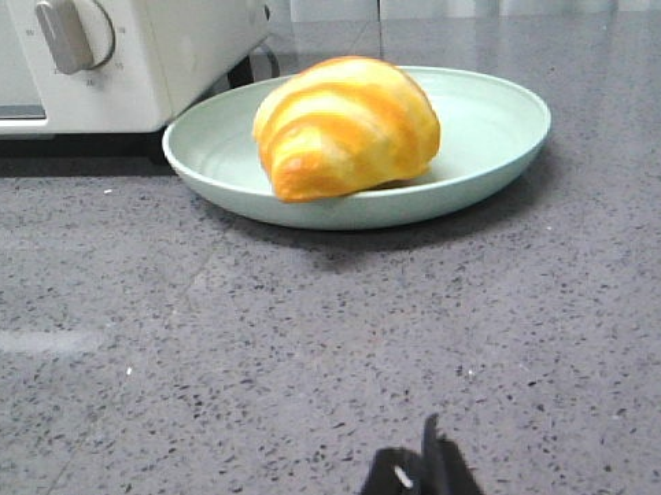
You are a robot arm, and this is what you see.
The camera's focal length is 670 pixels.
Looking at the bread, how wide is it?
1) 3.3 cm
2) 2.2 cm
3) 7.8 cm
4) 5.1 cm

3

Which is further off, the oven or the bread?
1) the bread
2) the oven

2

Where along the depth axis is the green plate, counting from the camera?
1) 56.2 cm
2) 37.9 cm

2

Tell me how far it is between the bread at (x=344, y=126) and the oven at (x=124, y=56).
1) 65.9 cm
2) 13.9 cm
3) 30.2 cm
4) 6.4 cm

2

